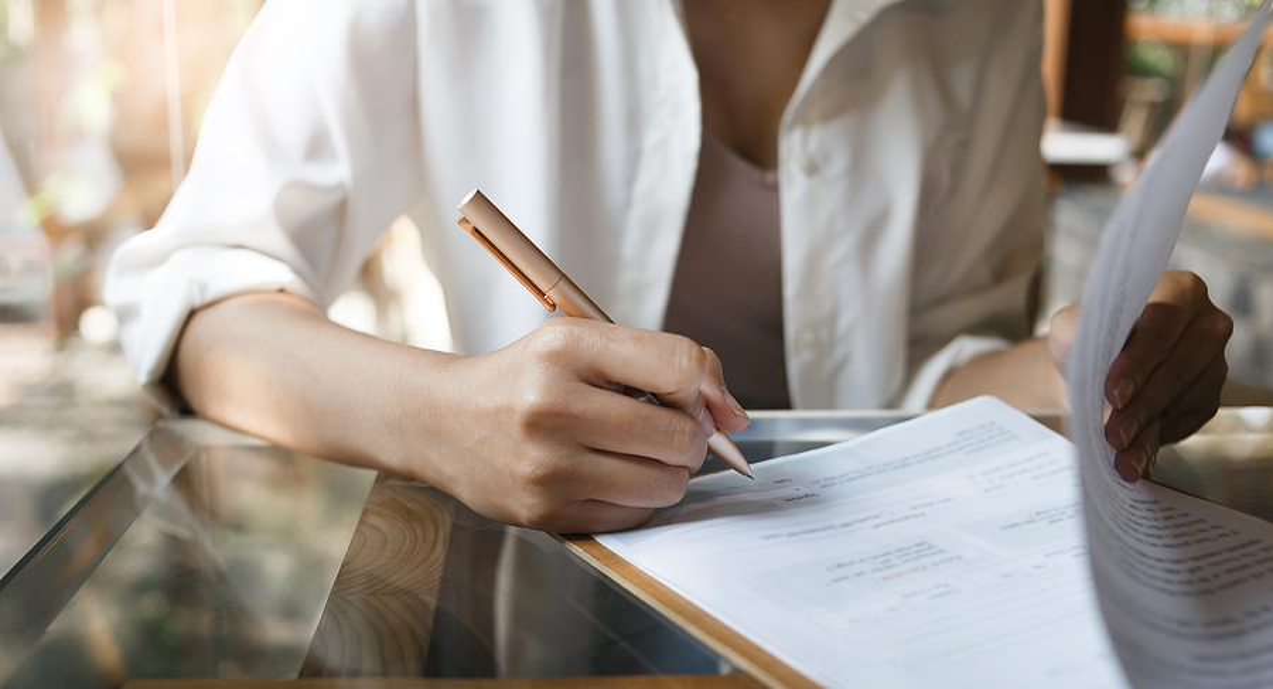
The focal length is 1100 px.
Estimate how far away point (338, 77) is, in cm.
50.3
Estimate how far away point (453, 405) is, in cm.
34.8
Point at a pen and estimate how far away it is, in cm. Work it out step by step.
Pixel: (556, 289)
Edge pixels: (460, 201), (751, 476)
Size in pixels = √((751 - 460)² + (476 - 201)²) = 400 px
Actual size ≈ 13.2 cm
Distance from the camera = focal length · actual size / size in pixels = 1100 · 13.2 / 400 = 36.3 cm
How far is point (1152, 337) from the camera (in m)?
0.378
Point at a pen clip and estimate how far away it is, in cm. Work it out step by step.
Pixel: (508, 263)
Edge pixels: (460, 217), (555, 310)
Size in pixels = √((555 - 460)² + (310 - 217)²) = 133 px
Actual size ≈ 4.4 cm
Distance from the camera = focal length · actual size / size in pixels = 1100 · 4.4 / 133 = 36.4 cm
